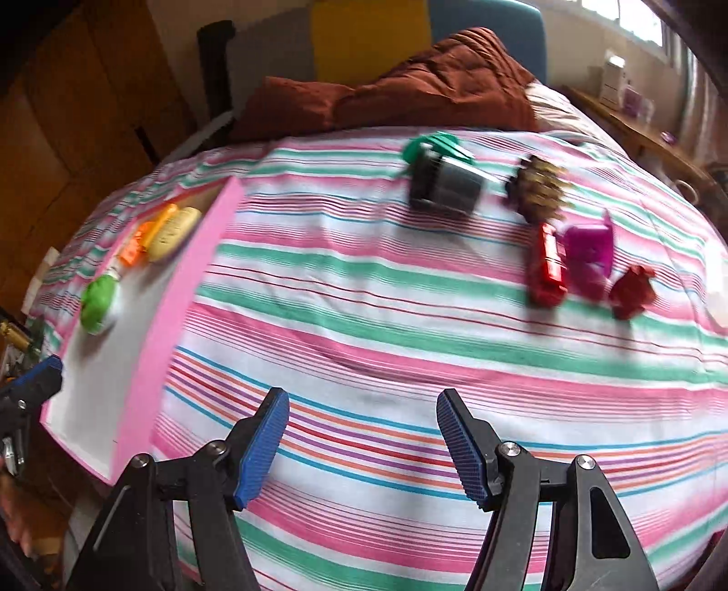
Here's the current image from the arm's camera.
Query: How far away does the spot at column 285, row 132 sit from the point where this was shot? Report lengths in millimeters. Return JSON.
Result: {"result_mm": 353}
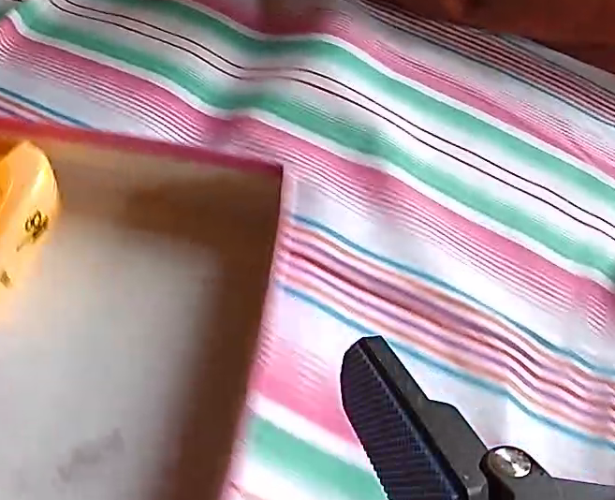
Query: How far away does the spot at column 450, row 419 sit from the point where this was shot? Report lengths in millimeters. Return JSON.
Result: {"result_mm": 94}
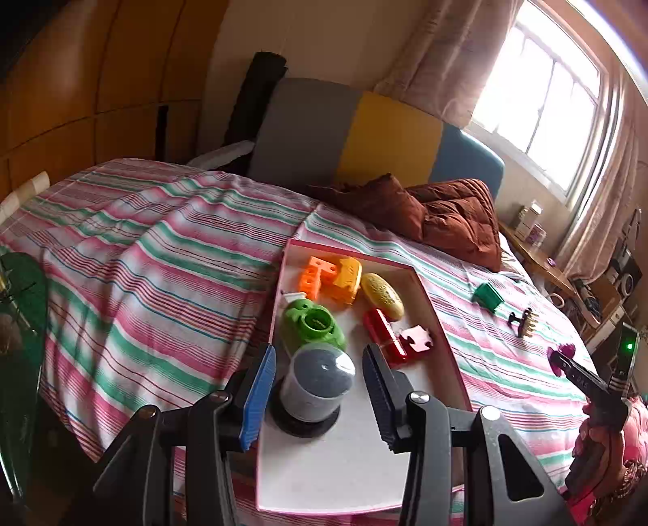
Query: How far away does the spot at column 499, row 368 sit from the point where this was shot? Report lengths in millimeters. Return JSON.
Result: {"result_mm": 286}
